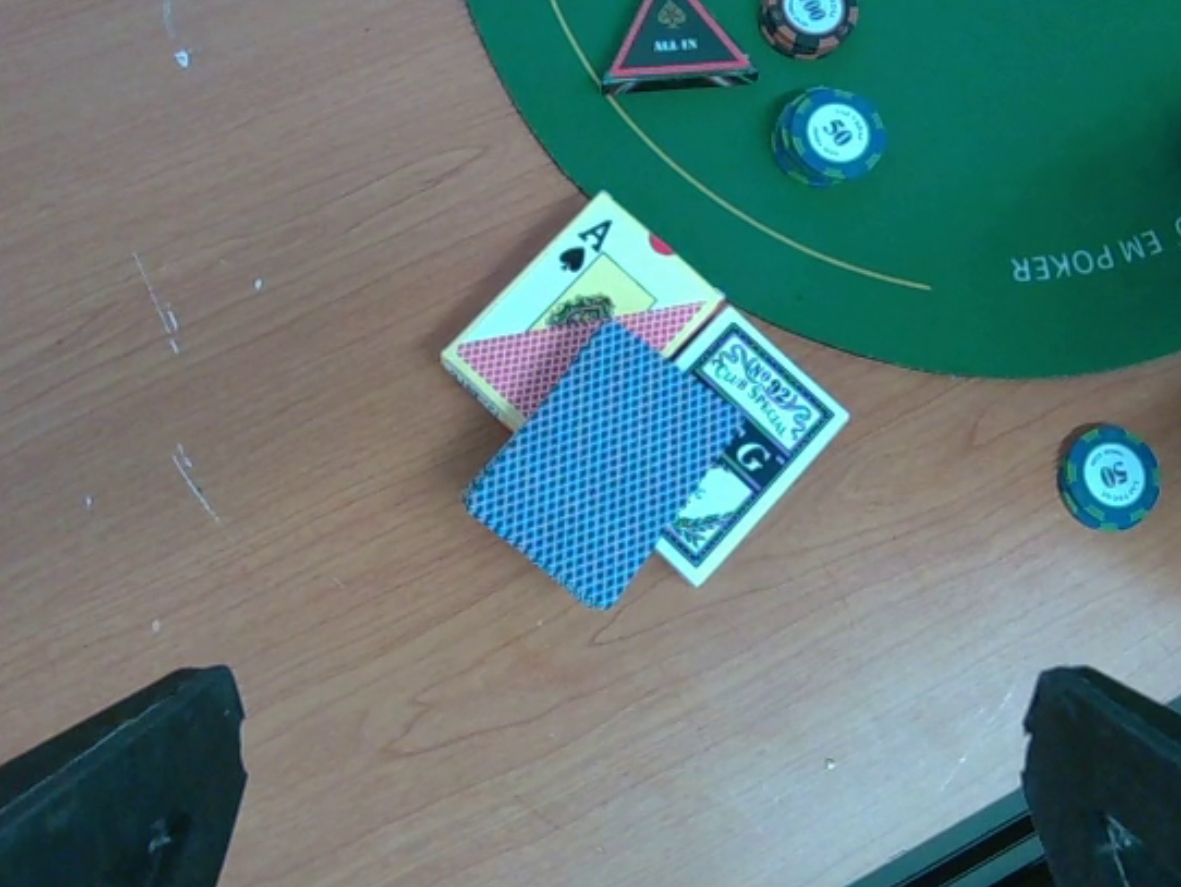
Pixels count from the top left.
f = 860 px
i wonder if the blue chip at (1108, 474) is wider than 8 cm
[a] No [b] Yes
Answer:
[a]
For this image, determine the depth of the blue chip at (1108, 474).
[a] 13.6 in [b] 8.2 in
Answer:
[a]
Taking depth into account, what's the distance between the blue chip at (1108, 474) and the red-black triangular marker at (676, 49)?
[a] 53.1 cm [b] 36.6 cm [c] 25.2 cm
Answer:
[c]
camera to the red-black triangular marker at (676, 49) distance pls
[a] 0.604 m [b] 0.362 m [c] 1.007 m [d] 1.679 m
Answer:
[b]
